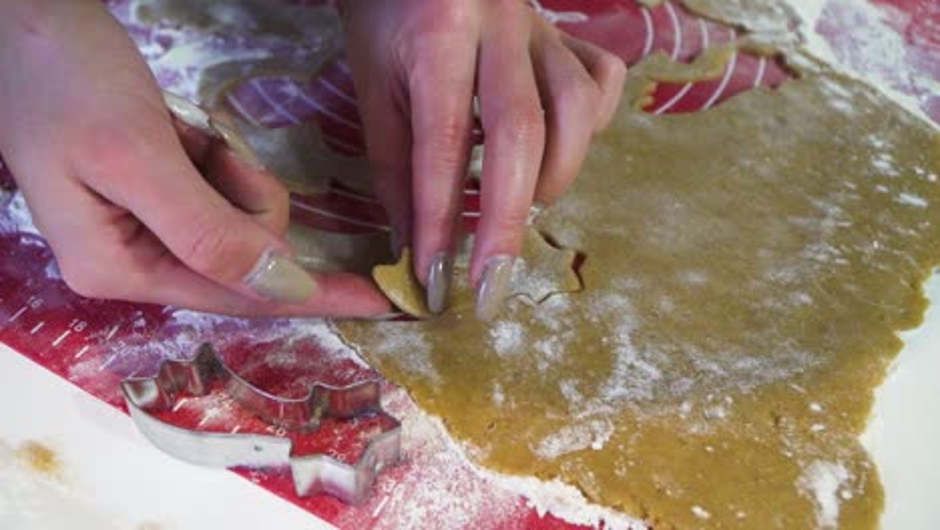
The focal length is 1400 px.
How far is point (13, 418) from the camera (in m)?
0.40
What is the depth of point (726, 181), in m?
0.49
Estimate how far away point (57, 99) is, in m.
0.37
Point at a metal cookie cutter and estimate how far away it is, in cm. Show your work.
Location: (270, 412)
Edges: (121, 388), (398, 458)
Apparent size = √((398 - 121)² + (458 - 388)²) = 286 px
Physical size ≈ 8.0 cm
Depth = focal length · physical size / apparent size = 1400 · 8.0 / 286 = 39.2 cm
